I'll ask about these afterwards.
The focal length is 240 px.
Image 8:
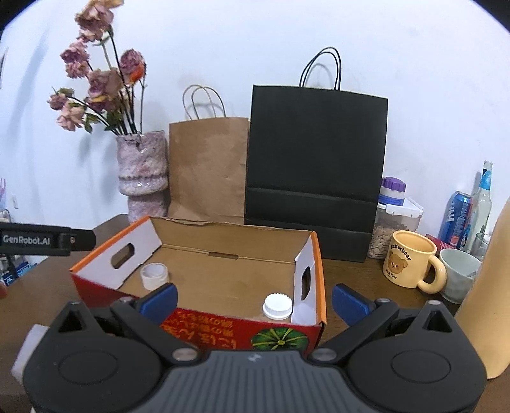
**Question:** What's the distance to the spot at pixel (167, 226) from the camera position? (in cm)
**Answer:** 45.7

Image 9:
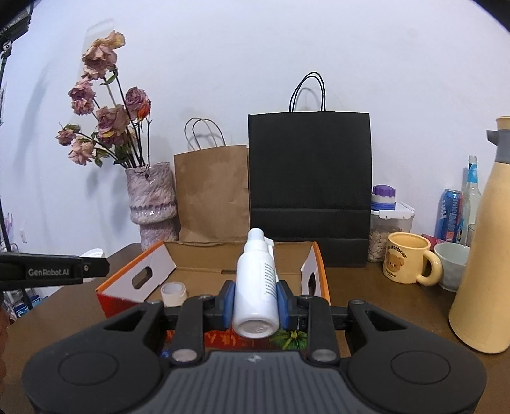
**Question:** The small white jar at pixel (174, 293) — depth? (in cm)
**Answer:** 40.7

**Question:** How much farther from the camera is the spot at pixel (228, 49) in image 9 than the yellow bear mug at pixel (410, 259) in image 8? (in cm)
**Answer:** 15.2

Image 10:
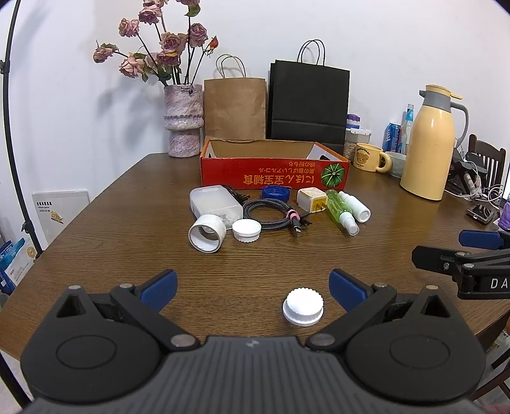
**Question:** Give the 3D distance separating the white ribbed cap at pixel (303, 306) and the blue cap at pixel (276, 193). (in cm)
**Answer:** 27.8

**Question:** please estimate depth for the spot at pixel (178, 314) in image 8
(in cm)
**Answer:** 22.7

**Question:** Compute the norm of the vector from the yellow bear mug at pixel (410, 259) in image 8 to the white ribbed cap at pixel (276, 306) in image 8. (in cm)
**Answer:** 24.8

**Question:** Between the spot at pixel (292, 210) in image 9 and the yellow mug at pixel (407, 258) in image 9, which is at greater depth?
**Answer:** spot at pixel (292, 210) in image 9

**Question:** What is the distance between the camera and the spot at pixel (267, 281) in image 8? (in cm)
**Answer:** 39.1

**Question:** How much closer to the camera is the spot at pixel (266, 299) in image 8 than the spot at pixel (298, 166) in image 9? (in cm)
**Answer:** 13.9

